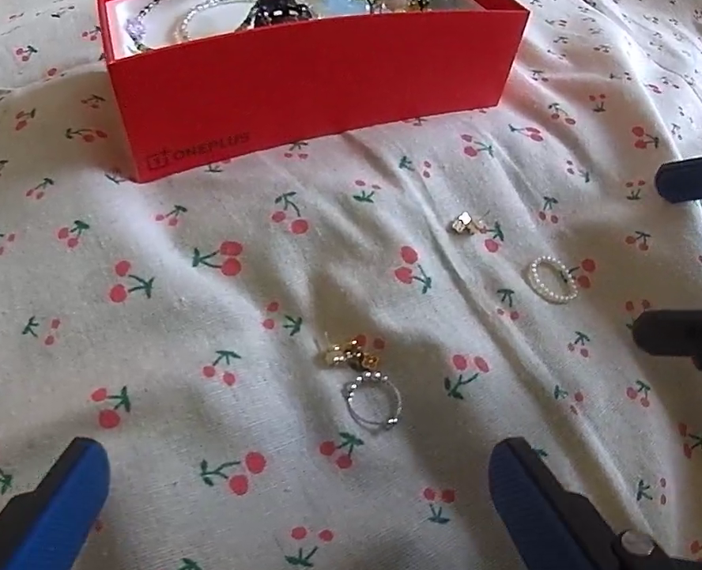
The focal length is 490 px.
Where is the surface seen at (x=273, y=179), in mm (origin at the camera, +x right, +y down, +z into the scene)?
(-29, -40, 178)

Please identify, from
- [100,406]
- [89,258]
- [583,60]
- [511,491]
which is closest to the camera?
[511,491]

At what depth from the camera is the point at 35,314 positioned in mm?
135

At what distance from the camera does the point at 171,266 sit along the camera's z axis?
15.2 cm

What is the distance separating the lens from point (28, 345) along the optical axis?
5.13 inches

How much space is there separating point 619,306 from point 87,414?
19.4 centimetres

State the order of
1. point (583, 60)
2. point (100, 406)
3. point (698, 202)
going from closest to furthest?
point (100, 406)
point (698, 202)
point (583, 60)

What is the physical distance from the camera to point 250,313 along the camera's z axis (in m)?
0.152

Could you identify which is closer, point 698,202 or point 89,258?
point 89,258

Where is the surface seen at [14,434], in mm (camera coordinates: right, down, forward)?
(-100, 45, 116)

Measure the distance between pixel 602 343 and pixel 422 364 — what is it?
73mm

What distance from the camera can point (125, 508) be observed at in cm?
11.1

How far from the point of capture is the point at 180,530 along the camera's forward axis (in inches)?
4.35

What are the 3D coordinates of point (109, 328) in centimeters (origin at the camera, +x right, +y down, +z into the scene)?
(-7.4, 1.3, 13.7)

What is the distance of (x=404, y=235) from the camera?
0.174 meters

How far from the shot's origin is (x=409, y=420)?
0.141 metres

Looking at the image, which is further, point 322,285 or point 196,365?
point 322,285

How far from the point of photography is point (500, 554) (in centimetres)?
12.0

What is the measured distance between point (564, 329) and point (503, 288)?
2.8cm

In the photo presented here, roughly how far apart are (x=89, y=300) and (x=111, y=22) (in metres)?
0.120

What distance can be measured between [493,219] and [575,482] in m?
0.104

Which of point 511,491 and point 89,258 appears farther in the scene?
point 89,258

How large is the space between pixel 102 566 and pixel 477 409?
11.9 centimetres
